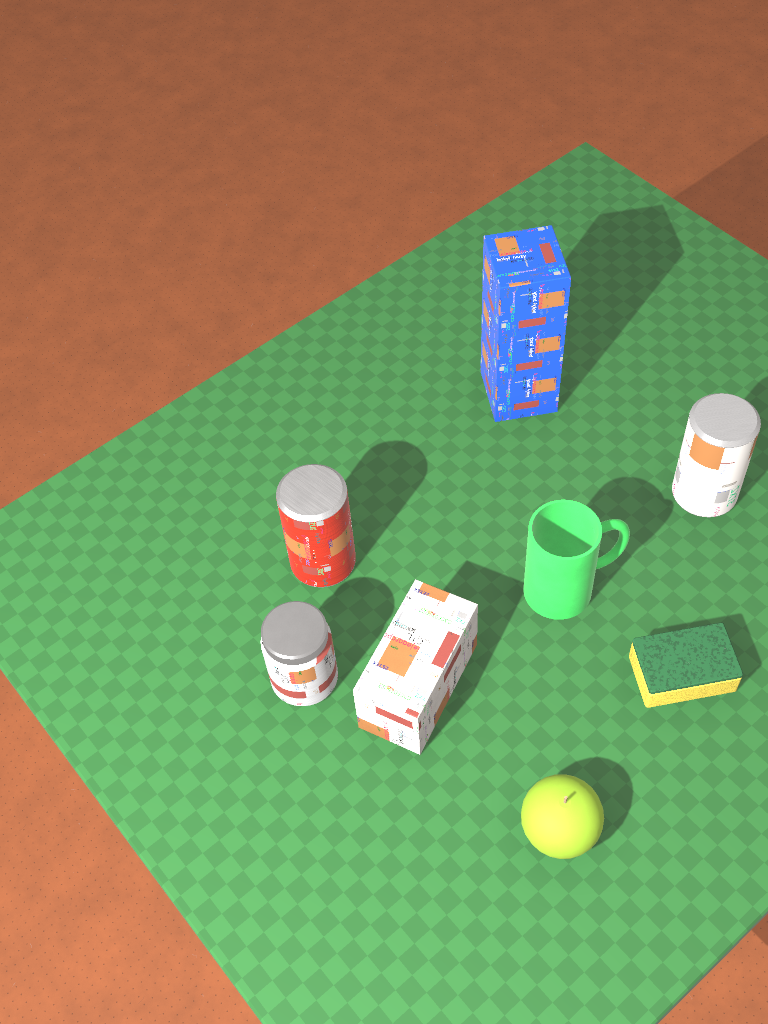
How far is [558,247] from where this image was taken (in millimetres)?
1169

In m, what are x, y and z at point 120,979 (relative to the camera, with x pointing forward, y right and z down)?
(1.908, -0.416, 0.737)

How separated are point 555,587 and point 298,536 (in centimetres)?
24.2

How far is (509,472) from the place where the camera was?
4.153 feet

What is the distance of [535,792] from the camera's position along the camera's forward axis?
1.008m

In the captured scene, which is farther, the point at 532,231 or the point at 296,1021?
the point at 532,231

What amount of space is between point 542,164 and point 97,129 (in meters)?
1.154

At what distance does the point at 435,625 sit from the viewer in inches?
42.40

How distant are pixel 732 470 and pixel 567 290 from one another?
233 mm

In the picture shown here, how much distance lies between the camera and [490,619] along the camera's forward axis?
3.825 feet

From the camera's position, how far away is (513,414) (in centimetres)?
129.9

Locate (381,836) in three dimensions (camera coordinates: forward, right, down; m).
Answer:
(1.048, -0.002, 0.281)

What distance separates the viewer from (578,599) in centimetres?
113.9

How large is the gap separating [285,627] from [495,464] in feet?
1.080

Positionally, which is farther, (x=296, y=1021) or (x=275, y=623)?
(x=275, y=623)

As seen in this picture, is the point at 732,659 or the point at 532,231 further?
the point at 532,231

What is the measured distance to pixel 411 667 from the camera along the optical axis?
105.4cm

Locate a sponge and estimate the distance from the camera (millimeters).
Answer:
(685, 664), 1090 millimeters
